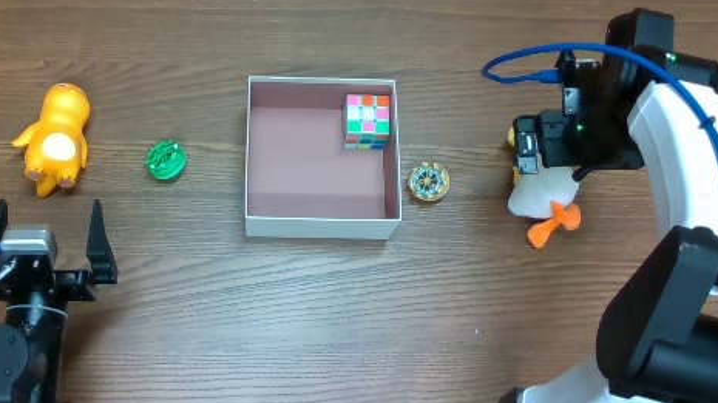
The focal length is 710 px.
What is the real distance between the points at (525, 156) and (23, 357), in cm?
56.7
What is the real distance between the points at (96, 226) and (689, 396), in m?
0.536
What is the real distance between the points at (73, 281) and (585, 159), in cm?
55.8
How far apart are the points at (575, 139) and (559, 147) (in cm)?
2.5
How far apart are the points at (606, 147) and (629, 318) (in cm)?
28.3
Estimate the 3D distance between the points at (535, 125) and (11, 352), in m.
0.597
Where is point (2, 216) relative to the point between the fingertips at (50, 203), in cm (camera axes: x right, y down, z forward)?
-4.9, 1.5, -0.6
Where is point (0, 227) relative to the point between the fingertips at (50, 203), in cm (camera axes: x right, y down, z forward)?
-5.0, 2.6, -0.7
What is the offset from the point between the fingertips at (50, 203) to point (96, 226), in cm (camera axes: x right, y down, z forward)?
5.8, 2.2, -3.3
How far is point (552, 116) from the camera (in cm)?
78.8
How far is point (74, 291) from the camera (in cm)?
71.2
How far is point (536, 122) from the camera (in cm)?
79.7
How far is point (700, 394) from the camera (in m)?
0.482
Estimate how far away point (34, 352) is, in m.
0.605
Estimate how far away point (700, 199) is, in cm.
49.2
